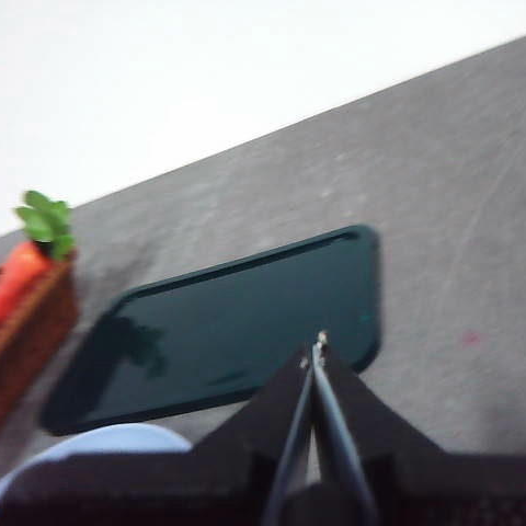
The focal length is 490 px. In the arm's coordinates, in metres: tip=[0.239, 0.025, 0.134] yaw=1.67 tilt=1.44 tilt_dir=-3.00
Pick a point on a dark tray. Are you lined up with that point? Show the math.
Dark tray: pixel (229, 322)
Going straight down, the gripper lands: below the image
Gap right in the image ≈ -0.110 m
Gap up in the image ≈ 0.217 m
Image right, in the arm's axes = (cos(yaw), sin(yaw)) = (cos(1.67), sin(1.67)) = (-0.099, 0.995)
Image up, in the arm's axes = (-sin(yaw), cos(yaw)) = (-0.995, -0.099)
Move = gap right · image right + gap up · image up = -0.110 · (-0.099, 0.995) + 0.217 · (-0.995, -0.099) = (-0.205, -0.131) m
New position = tip + move = (0.239, 0.025) + (-0.205, -0.131) = (0.034, -0.106) m
Distance to move = √((-0.205)² + (-0.131)²) = 0.243 m
Lined up (within 0.02 m)? 0.243 ≥ 0.02, so no
